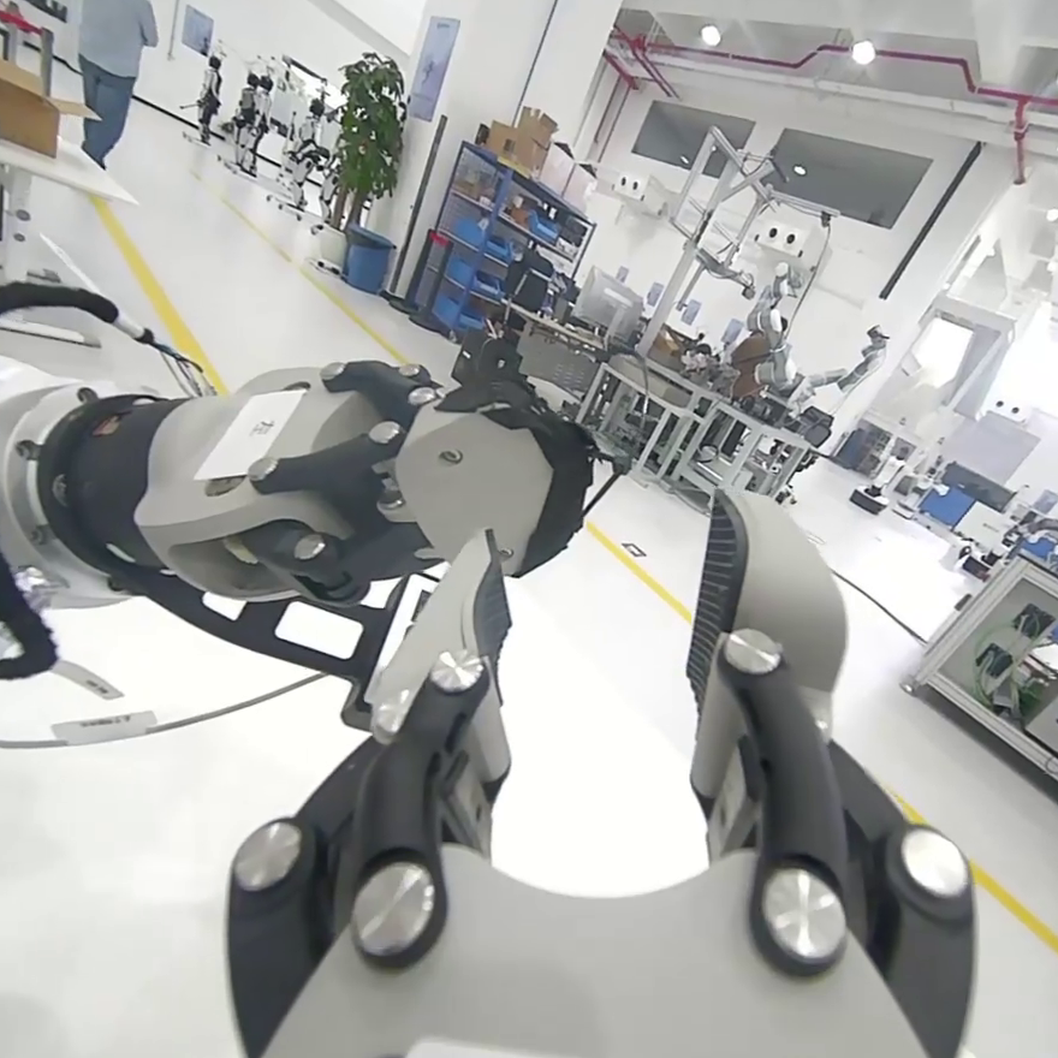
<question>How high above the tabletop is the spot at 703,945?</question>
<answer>about 37.1 centimetres</answer>
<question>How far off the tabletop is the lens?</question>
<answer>about 42.2 centimetres</answer>
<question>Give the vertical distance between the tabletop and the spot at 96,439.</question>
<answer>about 31.9 centimetres</answer>
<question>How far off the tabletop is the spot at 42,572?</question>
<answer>about 27.5 centimetres</answer>
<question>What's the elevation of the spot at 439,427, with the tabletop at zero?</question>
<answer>about 37.9 centimetres</answer>
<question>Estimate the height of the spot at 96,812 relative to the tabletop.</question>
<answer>about 0.0 centimetres</answer>
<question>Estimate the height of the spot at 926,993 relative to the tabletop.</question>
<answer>about 37.8 centimetres</answer>
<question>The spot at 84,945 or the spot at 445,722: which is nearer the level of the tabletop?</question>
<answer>the spot at 84,945</answer>
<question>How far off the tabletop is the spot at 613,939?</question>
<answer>about 36.6 centimetres</answer>
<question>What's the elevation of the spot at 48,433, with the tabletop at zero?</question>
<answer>about 31.5 centimetres</answer>
